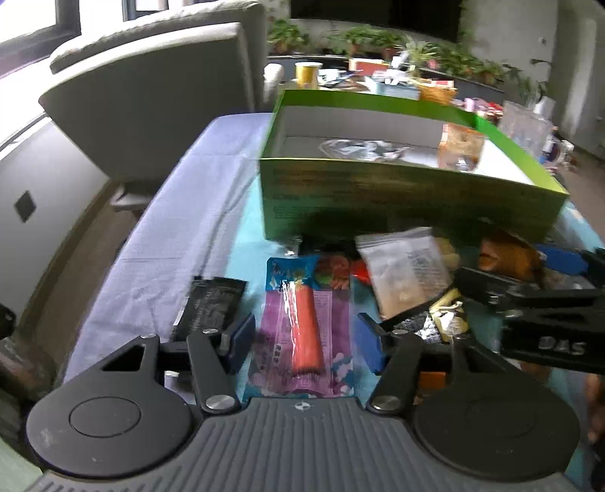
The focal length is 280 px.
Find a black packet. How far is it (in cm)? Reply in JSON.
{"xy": [213, 301], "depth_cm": 16.1}
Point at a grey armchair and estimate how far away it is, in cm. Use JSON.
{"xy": [133, 94], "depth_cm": 47.8}
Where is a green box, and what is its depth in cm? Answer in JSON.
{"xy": [312, 193], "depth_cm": 18.8}
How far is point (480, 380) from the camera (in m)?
0.061
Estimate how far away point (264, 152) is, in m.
0.186
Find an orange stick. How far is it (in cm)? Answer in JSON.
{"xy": [307, 359], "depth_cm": 13.3}
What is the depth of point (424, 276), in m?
0.158
